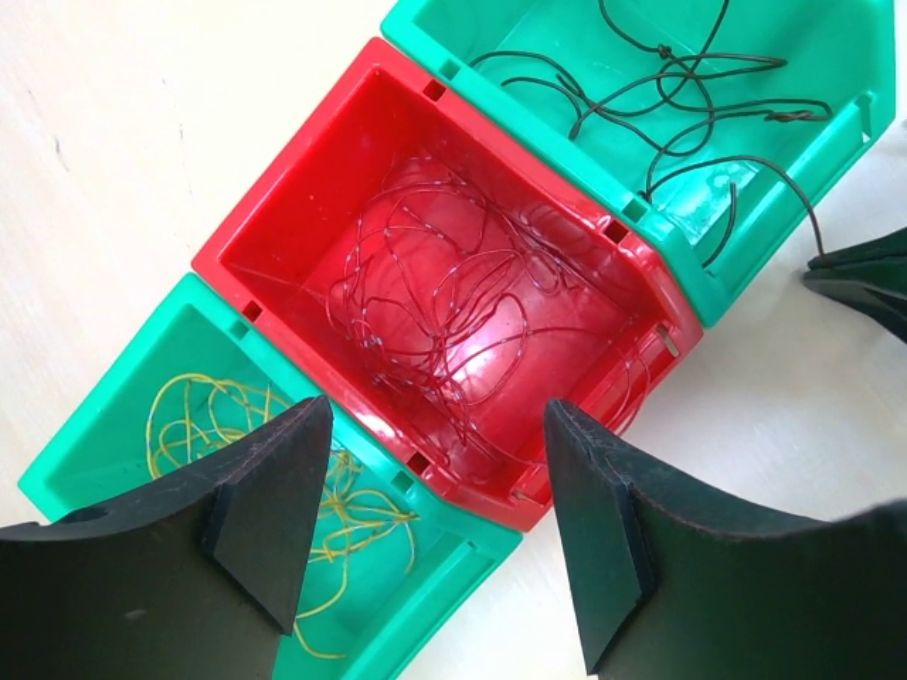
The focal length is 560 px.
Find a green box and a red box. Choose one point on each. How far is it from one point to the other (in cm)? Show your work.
Green box: pixel (389, 612), depth ≈ 24.2 cm
Red box: pixel (394, 176), depth ≈ 28.2 cm
Difference in the image plane ≈ 20.4 cm
Depth difference = 28.2 - 24.2 = 4.0 cm
Total distance = √(difference in the image plane² + depth difference²) = √(20.4² + 4.0²) = 20.8 cm
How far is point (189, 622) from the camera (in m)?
0.073
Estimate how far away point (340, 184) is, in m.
0.252
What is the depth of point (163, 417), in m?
0.262
